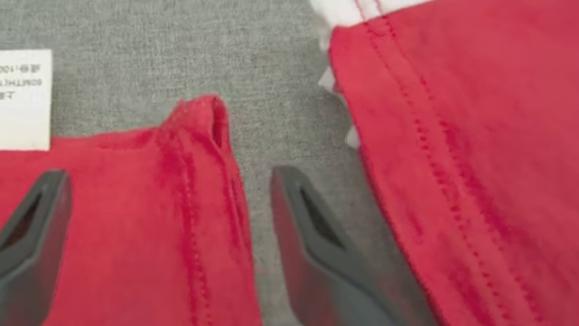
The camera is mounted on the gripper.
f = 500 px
Q: what is distance of point (421, 46) to the camera
No need to be exact. Answer in a sentence.
A: The distance between the camera and point (421, 46) comes out to 5 in.
Q: How far does point (512, 225) lie from the point of view of this shot? No need to be exact. Answer in a sentence.
A: The z-distance from the camera to point (512, 225) is 5 in.
Q: From the camera's point of view, which is nearer: point (568, 71) or point (159, 106)? Answer in a sentence.
A: Of point (568, 71) and point (159, 106), the camera is closer to point (568, 71).
Q: Range to point (213, 308)? No need to be exact. Answer in a sentence.
A: Looking through the camera, point (213, 308) is about 5 in away.
